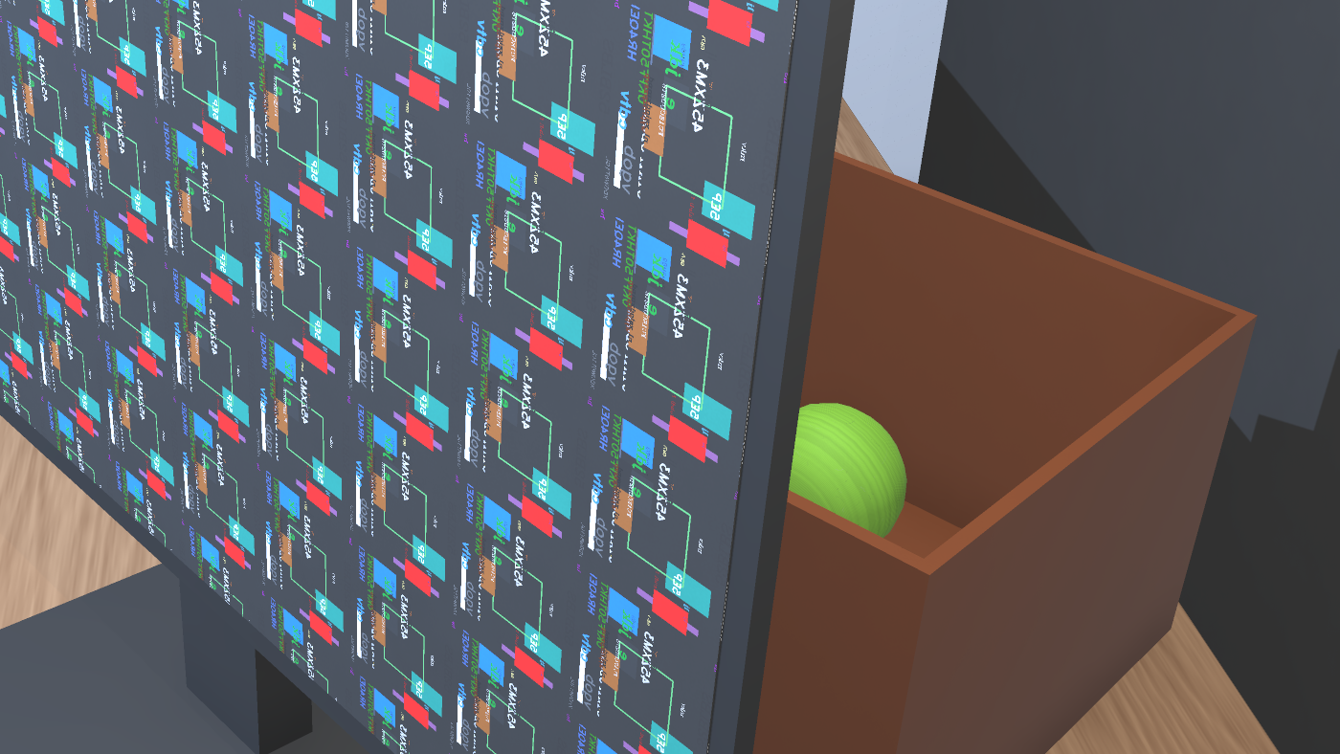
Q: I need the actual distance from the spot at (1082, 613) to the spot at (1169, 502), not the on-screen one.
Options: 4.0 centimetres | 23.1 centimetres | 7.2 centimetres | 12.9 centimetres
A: 7.2 centimetres
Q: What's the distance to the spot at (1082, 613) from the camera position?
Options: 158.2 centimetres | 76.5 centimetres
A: 76.5 centimetres
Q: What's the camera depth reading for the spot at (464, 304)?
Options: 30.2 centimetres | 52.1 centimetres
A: 52.1 centimetres
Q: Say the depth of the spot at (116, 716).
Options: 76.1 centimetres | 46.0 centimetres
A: 76.1 centimetres
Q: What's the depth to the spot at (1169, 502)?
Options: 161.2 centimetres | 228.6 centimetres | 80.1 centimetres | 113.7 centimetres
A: 80.1 centimetres
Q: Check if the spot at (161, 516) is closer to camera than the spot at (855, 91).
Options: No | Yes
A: Yes
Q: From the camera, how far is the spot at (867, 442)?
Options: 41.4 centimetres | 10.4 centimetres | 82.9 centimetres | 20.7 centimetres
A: 82.9 centimetres
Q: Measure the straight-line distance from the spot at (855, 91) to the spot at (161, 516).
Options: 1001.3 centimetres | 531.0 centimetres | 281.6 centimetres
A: 281.6 centimetres
